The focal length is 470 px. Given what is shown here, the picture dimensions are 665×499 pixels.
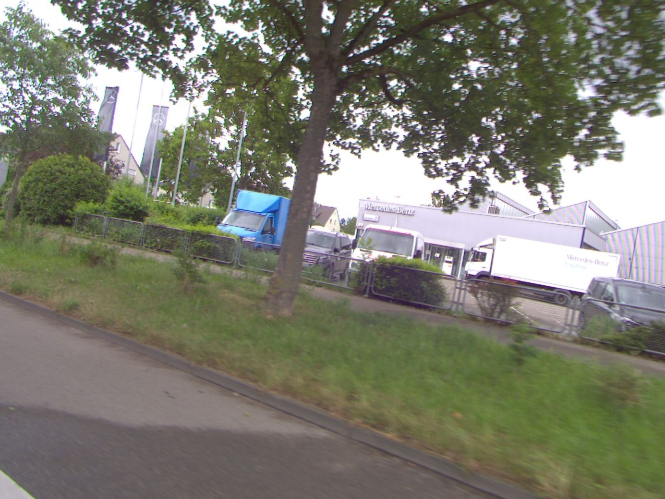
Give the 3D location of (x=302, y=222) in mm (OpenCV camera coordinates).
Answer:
(-440, -401, 7421)

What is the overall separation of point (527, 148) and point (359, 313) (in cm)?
397

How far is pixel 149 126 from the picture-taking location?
104ft

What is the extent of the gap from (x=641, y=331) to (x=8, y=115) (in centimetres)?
1514

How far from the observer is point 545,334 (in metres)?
9.64

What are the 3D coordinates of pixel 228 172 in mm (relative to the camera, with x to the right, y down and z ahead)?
(-6137, -4426, 29318)

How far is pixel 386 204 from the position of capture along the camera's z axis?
4335 centimetres

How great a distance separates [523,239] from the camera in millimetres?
34630

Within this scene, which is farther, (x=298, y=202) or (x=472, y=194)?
(x=472, y=194)

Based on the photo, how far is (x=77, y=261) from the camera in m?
10.6

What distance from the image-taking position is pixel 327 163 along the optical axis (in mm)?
10361

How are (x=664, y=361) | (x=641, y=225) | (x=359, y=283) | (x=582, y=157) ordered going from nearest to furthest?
(x=582, y=157), (x=664, y=361), (x=359, y=283), (x=641, y=225)

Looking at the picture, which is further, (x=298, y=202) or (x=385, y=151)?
(x=385, y=151)

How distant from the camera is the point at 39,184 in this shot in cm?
2252

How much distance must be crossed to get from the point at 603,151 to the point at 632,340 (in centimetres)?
505

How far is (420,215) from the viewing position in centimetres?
4087

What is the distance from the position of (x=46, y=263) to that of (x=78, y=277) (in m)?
1.68

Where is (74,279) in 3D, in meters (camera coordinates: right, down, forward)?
(-4.41, 0.49, 8.74)

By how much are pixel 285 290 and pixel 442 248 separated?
32.4 m

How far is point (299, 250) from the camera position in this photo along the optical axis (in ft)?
24.5

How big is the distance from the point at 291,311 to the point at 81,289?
3.35 metres

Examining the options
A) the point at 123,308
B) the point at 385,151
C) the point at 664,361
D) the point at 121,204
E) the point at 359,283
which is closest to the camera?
the point at 123,308
